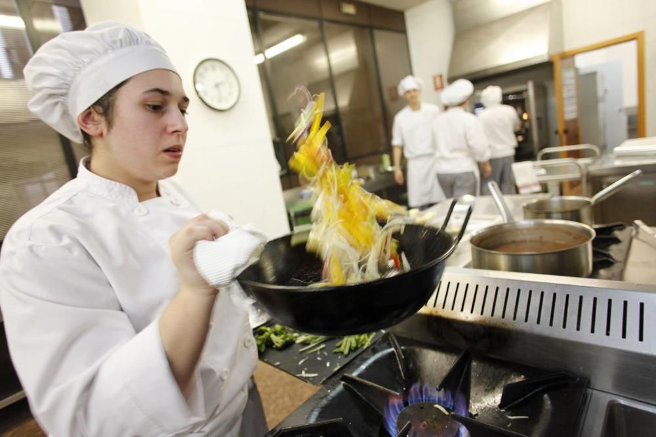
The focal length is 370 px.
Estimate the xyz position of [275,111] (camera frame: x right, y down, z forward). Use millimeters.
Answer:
(-588, -1212, 4180)

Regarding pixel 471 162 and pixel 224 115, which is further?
pixel 471 162

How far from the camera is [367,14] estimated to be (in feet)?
17.9

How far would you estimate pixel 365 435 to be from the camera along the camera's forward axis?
703mm

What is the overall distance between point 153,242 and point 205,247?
1.21 ft

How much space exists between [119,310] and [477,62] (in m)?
6.08

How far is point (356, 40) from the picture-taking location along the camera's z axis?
5.30 metres

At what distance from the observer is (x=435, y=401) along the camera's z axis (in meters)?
0.73

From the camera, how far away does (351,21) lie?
17.0 feet

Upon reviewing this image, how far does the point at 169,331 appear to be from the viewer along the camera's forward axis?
632 mm

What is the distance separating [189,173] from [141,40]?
1876 mm

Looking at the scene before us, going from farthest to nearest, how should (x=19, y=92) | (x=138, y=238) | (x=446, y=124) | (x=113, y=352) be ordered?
1. (x=446, y=124)
2. (x=19, y=92)
3. (x=138, y=238)
4. (x=113, y=352)

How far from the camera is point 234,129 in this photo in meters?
2.99

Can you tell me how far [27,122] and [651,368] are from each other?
335cm

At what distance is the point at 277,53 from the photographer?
430cm

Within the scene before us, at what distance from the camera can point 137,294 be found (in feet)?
2.60

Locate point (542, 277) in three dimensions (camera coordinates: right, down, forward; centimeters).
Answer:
(49, 14, 85)

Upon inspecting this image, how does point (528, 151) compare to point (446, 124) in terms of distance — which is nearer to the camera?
point (446, 124)

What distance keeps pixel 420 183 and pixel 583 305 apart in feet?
12.7

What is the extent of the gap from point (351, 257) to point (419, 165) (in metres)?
4.00

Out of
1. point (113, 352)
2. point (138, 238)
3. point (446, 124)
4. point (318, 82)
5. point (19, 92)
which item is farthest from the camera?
point (318, 82)

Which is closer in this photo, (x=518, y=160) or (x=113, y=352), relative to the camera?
(x=113, y=352)

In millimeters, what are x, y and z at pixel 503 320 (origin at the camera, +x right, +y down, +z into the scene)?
(405, 236, 856)
